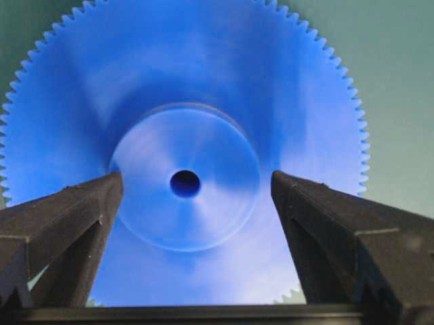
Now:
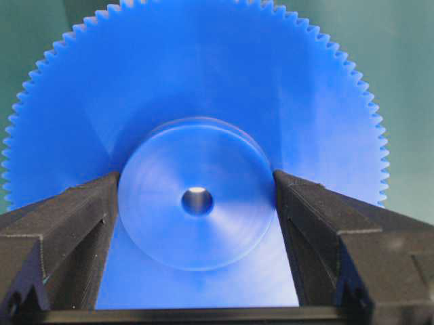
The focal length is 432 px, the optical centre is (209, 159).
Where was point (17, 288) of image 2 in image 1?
on the gripper
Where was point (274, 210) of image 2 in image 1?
moved
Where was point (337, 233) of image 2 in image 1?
on the gripper
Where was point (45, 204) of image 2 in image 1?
on the gripper
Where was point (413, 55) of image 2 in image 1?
out of view
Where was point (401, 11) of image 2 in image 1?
out of view
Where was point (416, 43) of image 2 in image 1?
out of view
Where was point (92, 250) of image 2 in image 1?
on the gripper
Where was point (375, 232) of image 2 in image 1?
on the gripper
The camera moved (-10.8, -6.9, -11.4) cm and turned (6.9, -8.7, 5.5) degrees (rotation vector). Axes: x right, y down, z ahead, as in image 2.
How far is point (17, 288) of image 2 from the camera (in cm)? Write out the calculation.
Same point in image 1: it moves with the camera, so can't triangulate
Depth by eye ≈ 9.0 cm
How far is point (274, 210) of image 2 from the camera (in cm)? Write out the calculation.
Same point in image 1: it moved, so can't triangulate
Depth by eye ≈ 16.4 cm
